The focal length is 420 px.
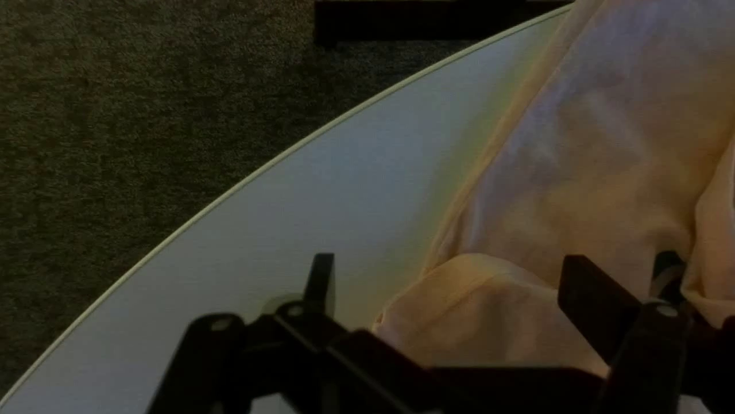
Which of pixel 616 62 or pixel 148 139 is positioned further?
pixel 148 139

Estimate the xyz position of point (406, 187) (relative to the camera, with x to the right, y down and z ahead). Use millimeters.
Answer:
(17, -11, 200)

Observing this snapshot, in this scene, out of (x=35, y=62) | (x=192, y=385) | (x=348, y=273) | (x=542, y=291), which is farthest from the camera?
(x=35, y=62)

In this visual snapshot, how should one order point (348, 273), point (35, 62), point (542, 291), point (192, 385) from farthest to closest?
point (35, 62) > point (348, 273) > point (542, 291) > point (192, 385)

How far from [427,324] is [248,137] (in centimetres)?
75.1

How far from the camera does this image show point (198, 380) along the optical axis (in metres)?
0.088

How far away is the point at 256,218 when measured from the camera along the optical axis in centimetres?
19.7

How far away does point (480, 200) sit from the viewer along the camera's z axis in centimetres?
19.6

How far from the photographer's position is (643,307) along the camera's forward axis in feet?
0.388

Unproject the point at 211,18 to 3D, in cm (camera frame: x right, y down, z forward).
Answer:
(-31.6, -37.9, 83.6)

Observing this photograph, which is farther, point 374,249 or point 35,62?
point 35,62

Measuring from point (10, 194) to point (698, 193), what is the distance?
109.2cm

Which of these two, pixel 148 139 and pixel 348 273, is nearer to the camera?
pixel 348 273

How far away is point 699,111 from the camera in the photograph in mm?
200

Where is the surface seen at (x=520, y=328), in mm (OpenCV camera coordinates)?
(65, 51, 182)

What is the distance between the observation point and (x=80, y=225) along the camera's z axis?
86.0 cm

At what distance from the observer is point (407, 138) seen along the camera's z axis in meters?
0.198

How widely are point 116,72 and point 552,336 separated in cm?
93.1

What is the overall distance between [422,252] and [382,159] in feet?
0.162

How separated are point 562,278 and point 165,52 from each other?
2.935ft

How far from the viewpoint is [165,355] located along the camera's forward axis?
0.666 feet

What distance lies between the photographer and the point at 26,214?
853mm

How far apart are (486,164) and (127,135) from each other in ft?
2.809
